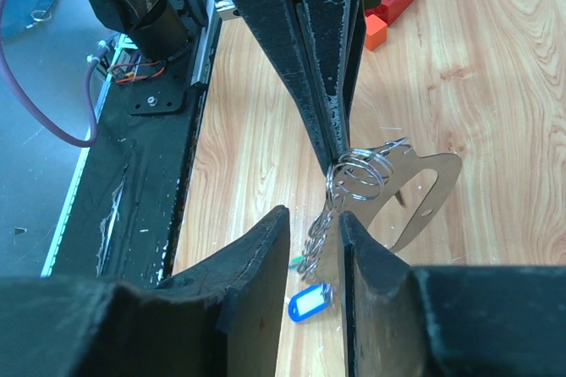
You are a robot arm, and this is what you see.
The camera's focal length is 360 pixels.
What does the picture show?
Two dark gripper jaws in the foreground face another black gripper holding metal rings with a flat metal piece and a blue tag, above a wood-grain table.
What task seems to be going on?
Handling a ring of keys, possibly passing it between grippers.
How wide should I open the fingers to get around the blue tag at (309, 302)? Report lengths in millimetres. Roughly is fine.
22 mm
